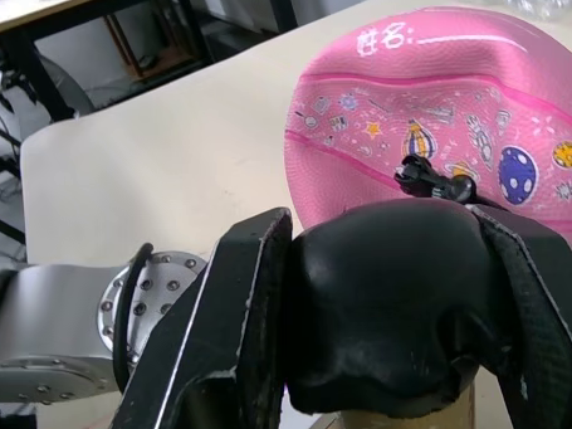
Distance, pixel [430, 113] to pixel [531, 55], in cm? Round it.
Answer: The distance is about 5 cm.
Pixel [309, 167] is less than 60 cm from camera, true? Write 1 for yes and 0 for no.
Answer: 1
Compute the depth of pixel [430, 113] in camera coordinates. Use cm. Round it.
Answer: Depth: 22 cm.
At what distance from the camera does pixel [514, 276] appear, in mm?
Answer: That's 70 mm.
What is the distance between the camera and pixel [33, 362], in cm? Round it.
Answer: 22 cm.
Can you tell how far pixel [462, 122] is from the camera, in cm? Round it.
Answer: It's roughly 21 cm from the lens.
